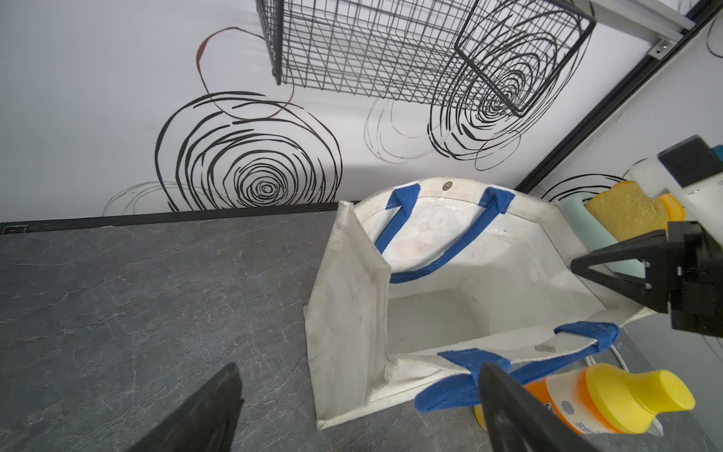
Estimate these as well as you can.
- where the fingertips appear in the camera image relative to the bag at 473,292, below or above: below
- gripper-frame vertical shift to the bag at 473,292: 0.209m down
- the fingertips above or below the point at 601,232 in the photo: below
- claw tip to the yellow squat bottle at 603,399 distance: 0.287m
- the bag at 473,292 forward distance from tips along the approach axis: 0.289m
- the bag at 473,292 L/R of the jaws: right
